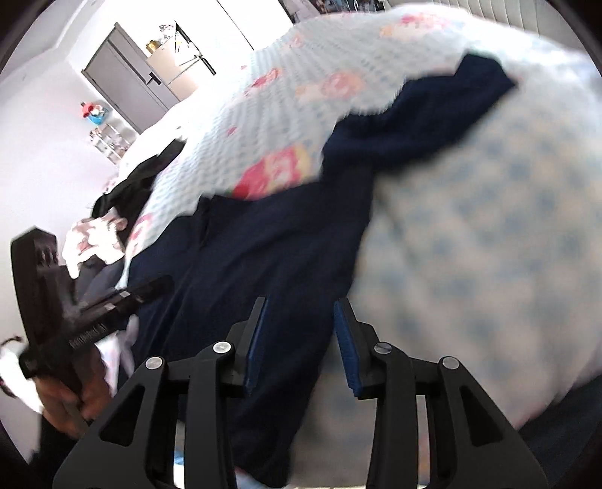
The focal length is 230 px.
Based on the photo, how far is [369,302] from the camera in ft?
0.43

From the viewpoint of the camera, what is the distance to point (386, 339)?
0.12m

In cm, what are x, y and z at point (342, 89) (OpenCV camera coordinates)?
(7.9, -27.6, 33.8)

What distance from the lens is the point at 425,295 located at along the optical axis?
0.387 feet

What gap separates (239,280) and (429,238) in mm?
158

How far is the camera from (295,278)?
0.17m

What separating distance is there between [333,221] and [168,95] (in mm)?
3088

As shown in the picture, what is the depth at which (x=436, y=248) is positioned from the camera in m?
0.13

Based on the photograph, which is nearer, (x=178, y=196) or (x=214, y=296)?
(x=214, y=296)

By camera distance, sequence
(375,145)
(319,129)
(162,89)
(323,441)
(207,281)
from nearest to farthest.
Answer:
(323,441) → (375,145) → (207,281) → (319,129) → (162,89)

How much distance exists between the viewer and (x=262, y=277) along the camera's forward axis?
0.19 m

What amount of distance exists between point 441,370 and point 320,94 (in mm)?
442

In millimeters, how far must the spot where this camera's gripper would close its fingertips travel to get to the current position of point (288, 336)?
30

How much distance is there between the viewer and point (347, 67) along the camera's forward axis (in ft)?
1.24

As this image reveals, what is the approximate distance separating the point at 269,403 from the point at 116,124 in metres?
3.52

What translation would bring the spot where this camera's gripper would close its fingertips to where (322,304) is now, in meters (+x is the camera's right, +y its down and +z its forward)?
(0.014, 0.002, 0.016)

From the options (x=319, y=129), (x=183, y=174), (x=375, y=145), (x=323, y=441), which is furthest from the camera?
(x=183, y=174)

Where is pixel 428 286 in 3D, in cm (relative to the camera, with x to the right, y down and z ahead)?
(7.7, 2.4, 12.0)

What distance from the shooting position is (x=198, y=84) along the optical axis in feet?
5.52

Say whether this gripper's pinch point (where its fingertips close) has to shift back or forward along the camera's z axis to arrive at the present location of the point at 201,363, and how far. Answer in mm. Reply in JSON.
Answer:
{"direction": "back", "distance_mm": 63}

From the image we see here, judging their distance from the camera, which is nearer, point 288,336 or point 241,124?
point 288,336

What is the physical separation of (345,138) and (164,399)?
0.24 meters

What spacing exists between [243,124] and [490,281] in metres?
0.51

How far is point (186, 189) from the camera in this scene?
0.40 m

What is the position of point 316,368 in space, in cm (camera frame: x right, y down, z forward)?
(1.1, 7.6, 12.8)

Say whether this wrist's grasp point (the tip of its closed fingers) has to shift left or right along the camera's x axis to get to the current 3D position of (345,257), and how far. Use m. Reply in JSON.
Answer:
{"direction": "right", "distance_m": 0.031}

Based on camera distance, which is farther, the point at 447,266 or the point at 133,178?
the point at 133,178
